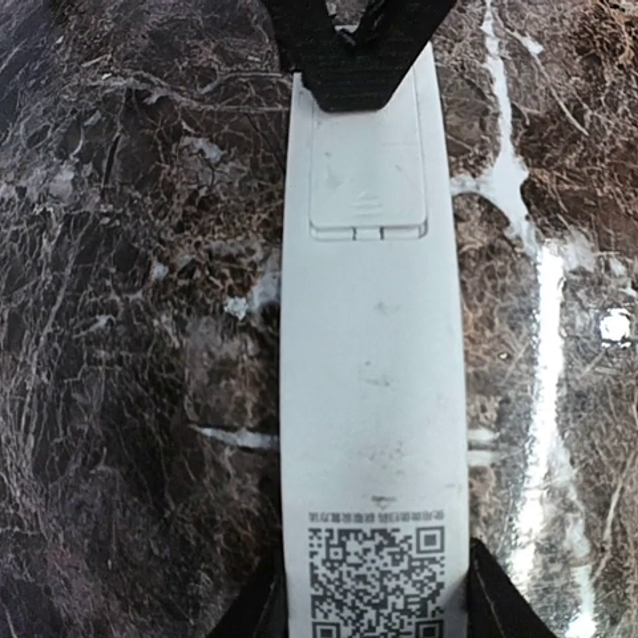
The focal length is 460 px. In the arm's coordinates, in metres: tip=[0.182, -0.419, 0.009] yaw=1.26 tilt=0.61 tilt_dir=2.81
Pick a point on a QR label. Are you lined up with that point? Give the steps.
QR label: at (376, 577)
Going straight down, the gripper lands at: (378, 557)
Gap right in the picture ~ 0.000 m
Gap up in the picture ~ 0.003 m
Picture right, in the arm's axes = (cos(yaw), sin(yaw)) = (cos(1.26), sin(1.26)) = (0.306, 0.952)
Picture up, in the arm's axes = (-sin(yaw), cos(yaw)) = (-0.952, 0.306)
Move = gap right * picture right + gap up * picture up = 0.000 * (0.306, 0.952) + 0.003 * (-0.952, 0.306) = (-0.003, 0.001) m
New position = tip + move = (0.182, -0.419) + (-0.003, 0.001) = (0.179, -0.418) m
Length of the move = sqrt((-0.003)**2 + 0.001**2) = 0.003 m
Lined up (within 0.02 m)? 0.003 < 0.02, so yes
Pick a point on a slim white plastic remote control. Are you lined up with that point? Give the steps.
Slim white plastic remote control: at (374, 428)
Going straight down, the gripper lands at: (378, 557)
Gap right in the picture ~ -0.001 m
Gap up in the picture ~ 0.031 m
Picture right, in the arm's axes = (cos(yaw), sin(yaw)) = (cos(1.26), sin(1.26)) = (0.306, 0.952)
Picture up, in the arm's axes = (-sin(yaw), cos(yaw)) = (-0.952, 0.306)
Move = gap right * picture right + gap up * picture up = -0.001 * (0.306, 0.952) + 0.031 * (-0.952, 0.306) = (-0.030, 0.009) m
New position = tip + move = (0.182, -0.419) + (-0.030, 0.009) = (0.152, -0.410) m
Length of the move = sqrt((-0.030)**2 + 0.009**2) = 0.031 m
Lined up (within 0.02 m)? 0.031 >= 0.02, so no
